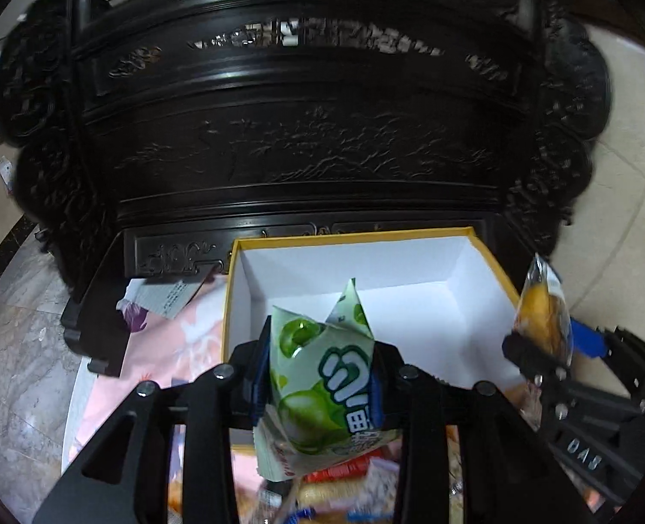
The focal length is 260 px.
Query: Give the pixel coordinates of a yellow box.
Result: (401, 235)
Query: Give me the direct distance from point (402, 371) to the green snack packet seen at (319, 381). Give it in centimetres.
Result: 2.8
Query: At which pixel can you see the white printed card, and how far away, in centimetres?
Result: (173, 293), 37.5 centimeters
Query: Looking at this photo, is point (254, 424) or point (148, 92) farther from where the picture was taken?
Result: point (148, 92)
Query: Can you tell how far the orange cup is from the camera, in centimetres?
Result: No orange cup in view
